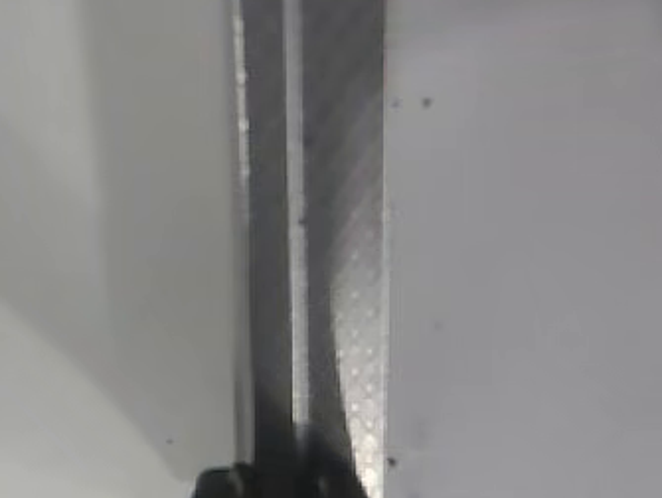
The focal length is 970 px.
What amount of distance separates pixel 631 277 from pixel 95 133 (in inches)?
2.62

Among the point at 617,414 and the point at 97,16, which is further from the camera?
the point at 617,414

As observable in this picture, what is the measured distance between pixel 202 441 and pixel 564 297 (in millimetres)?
51

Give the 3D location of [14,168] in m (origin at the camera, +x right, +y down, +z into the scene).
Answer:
(-0.038, -0.010, 0.114)

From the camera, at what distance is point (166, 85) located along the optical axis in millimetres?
110

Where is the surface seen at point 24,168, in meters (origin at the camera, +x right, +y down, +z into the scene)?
(-0.036, -0.010, 0.114)

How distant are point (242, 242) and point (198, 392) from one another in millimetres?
24

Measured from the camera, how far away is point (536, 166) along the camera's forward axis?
114 millimetres

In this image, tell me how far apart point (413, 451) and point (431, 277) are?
0.025 metres

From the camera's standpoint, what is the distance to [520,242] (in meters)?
0.118

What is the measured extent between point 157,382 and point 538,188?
0.054 meters

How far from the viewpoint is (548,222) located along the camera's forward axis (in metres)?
0.117

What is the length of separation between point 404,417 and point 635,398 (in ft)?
0.098

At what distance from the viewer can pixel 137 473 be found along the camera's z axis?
130mm

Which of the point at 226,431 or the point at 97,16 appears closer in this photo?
the point at 97,16

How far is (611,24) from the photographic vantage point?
0.109 meters

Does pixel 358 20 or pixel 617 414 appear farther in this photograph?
pixel 617 414

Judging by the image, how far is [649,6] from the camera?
0.356 ft

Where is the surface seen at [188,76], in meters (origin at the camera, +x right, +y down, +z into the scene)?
(-0.016, -0.020, 0.110)

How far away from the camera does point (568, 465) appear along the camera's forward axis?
0.131 metres

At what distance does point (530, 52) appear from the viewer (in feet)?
0.358
